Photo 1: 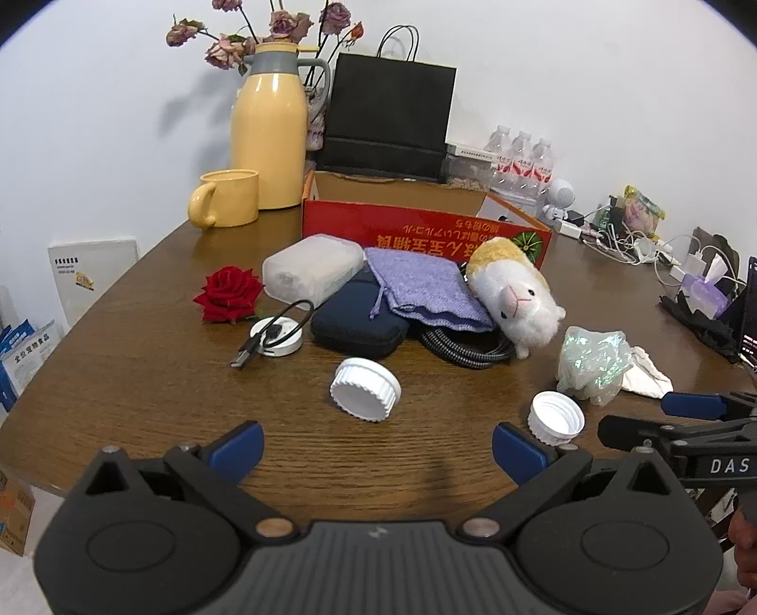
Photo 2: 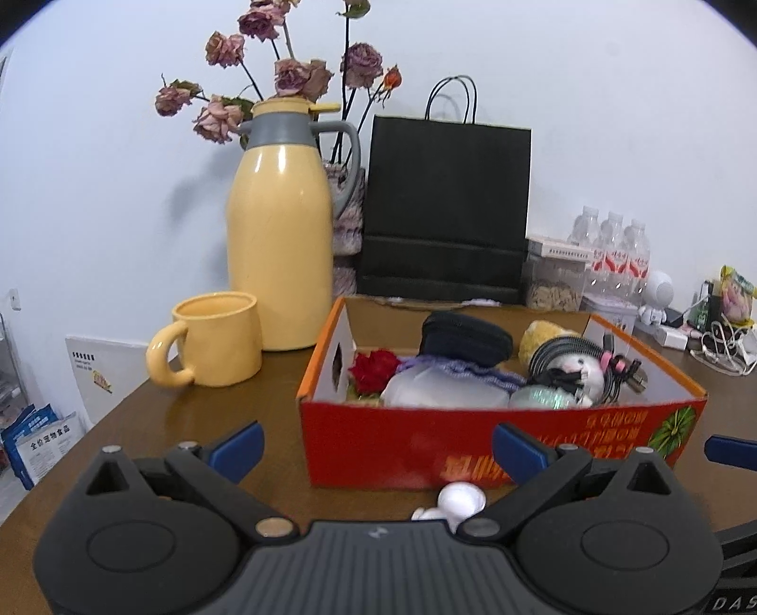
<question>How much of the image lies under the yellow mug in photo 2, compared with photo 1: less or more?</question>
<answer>less</answer>
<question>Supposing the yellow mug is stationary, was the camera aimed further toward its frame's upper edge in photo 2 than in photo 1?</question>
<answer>yes</answer>
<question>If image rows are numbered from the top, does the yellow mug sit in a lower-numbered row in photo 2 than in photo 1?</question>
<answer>no</answer>
